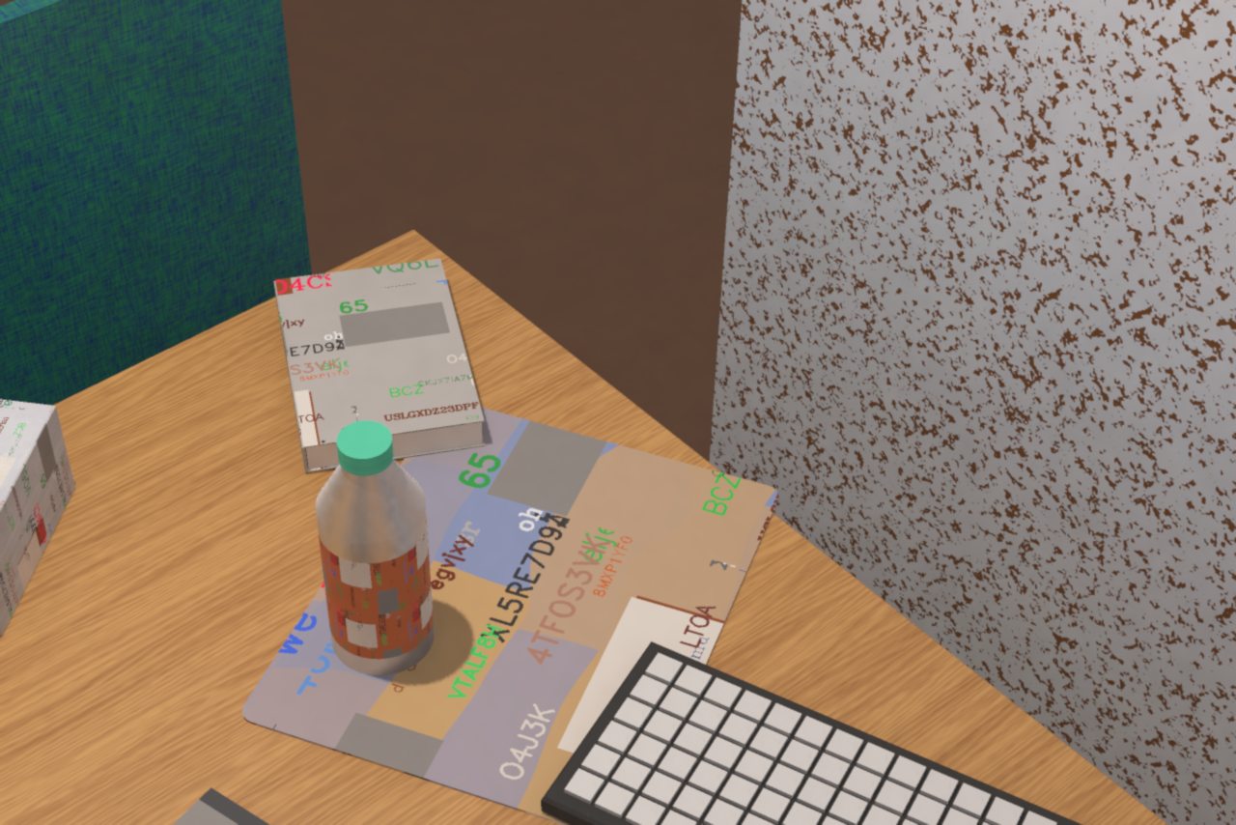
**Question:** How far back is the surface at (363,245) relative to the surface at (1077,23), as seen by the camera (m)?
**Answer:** 1.29 metres

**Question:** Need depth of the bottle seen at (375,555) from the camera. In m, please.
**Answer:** 1.09 metres

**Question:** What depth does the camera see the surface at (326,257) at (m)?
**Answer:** 2.62 metres

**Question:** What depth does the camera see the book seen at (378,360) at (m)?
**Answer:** 1.32 metres

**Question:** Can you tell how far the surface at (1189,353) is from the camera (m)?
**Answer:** 1.40 metres

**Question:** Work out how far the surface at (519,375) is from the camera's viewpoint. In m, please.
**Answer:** 1.35 metres

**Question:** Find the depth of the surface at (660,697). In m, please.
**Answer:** 1.13 metres

